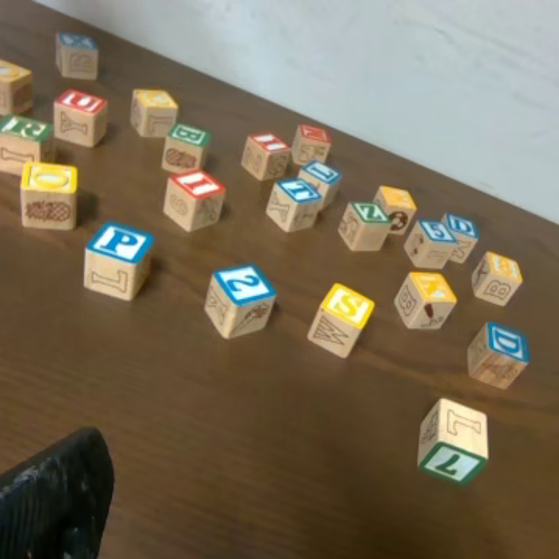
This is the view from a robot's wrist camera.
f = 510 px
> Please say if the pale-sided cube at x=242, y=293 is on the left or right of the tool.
left
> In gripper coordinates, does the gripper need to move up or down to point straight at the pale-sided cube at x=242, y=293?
down
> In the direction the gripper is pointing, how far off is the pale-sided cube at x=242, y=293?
19.4 cm
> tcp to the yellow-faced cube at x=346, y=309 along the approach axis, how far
21.0 cm
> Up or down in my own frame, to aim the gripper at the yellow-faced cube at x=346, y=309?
down
